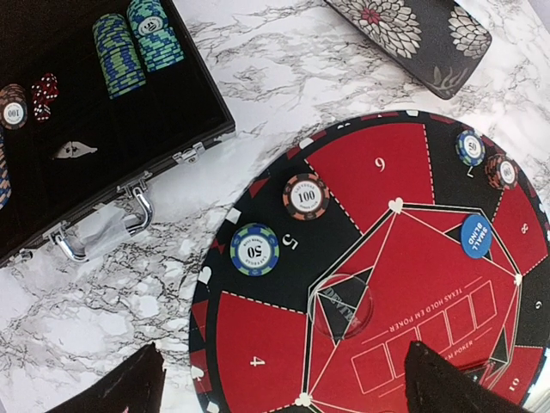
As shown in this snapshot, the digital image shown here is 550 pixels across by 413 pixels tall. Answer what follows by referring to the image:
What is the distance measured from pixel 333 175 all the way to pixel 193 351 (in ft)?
0.684

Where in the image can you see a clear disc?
(344, 303)

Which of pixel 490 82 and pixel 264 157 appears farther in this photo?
pixel 490 82

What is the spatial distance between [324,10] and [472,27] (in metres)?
0.219

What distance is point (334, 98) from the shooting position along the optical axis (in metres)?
0.278

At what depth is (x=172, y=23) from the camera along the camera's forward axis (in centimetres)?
24.3

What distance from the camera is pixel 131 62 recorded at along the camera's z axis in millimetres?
228

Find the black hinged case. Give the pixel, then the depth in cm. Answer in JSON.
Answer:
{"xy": [103, 129], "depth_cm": 24.5}

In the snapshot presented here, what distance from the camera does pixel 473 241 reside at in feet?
0.875

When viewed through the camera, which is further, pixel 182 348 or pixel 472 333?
pixel 472 333

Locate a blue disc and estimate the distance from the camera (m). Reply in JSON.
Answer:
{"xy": [476, 235], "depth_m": 0.268}

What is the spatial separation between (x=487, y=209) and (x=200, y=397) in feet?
1.199

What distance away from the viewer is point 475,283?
0.266 metres

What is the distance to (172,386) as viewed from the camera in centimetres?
23.3

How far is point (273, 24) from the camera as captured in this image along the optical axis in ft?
0.930

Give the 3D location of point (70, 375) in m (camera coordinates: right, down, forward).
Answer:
(-0.227, 0.176, 0.223)

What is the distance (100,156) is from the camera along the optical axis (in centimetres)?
24.5

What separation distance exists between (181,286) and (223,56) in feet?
0.772

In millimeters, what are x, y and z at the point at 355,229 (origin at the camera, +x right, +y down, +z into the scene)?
(69, 16, 261)
